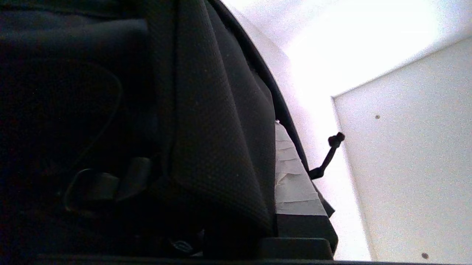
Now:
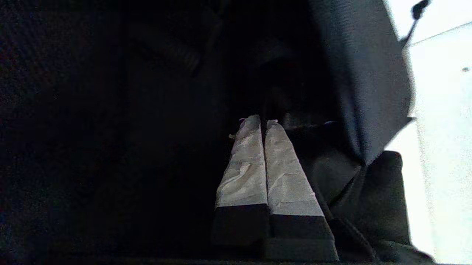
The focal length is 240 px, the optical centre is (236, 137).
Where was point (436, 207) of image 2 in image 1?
[380, 239]
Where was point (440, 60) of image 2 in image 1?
[362, 111]
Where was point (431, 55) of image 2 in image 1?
[355, 107]
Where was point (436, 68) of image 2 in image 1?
[360, 117]
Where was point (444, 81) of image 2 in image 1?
[367, 128]
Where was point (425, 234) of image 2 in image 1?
out of view
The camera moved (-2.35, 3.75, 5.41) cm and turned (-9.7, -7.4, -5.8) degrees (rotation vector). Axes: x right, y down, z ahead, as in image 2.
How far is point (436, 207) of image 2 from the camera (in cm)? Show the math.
Match in image 1: (380, 239)
Lens distortion: small
Corrected for the turn = (380, 239) rotated by (9.7, 7.4, 5.8) degrees = (405, 216)
Disparity in x = 405 − 436 = -31 px
Pixels from centre = 405 − 236 = 169 px
Depth = (focal length × move right − pixels from centre × move ahead) ÷ disparity = (240 × (-2.35) − 169 × 5.41) ÷ (-31) = (-564 − 914.29) ÷ (-31) = -1478.29 ÷ (-31) = 47.7 cm
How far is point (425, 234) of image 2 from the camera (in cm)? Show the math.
Match in image 1: out of view, so can't triangulate
Estimated depth ≈ 39.7 cm
